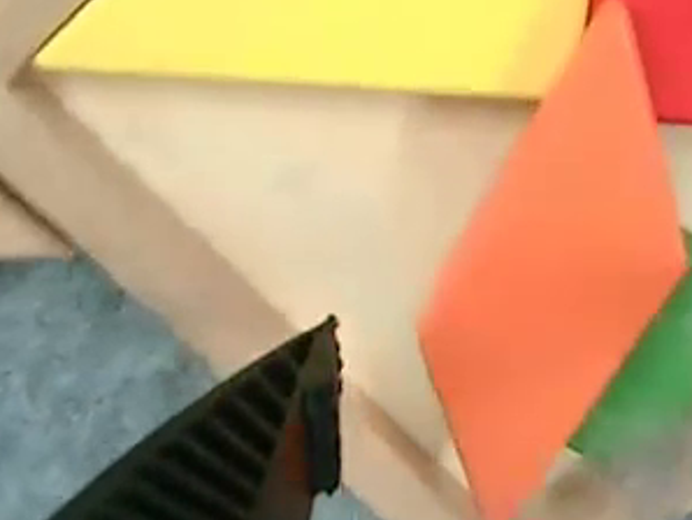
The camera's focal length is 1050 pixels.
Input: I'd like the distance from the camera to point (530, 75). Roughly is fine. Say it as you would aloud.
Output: thirteen centimetres
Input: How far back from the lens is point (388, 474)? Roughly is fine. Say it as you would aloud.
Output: sixteen centimetres
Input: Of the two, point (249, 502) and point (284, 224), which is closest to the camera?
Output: point (249, 502)
